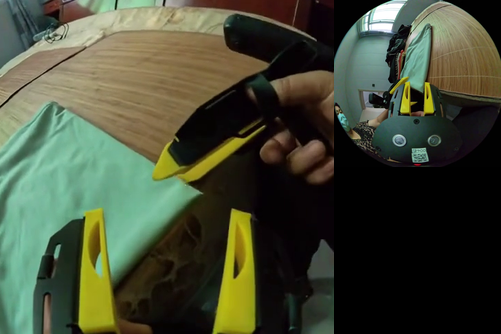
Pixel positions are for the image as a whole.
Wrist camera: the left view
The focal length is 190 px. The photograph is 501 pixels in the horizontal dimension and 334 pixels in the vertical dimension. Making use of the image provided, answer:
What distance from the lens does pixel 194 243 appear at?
0.27 meters

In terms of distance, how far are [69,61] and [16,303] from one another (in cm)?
98.8

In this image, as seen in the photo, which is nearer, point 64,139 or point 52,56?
point 64,139

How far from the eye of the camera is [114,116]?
0.43 m

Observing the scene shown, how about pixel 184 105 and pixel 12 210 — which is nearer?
pixel 12 210

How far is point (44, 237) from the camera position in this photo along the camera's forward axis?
239mm

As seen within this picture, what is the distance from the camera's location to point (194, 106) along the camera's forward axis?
0.41 m

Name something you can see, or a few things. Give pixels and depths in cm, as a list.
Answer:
- bed (134,76): 55.5 cm

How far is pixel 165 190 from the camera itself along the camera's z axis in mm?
270

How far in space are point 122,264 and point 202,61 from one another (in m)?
0.61

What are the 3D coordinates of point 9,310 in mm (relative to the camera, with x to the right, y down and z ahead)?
(-224, 181, 163)

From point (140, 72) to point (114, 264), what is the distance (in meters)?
0.54

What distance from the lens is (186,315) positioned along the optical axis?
0.887 feet

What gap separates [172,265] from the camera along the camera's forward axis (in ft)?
0.82

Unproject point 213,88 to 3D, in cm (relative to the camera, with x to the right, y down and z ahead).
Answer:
(11.1, -19.6, 45.8)

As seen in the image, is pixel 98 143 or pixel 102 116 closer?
pixel 98 143

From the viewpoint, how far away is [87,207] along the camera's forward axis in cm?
27.1

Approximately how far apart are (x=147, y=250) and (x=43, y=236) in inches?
6.39
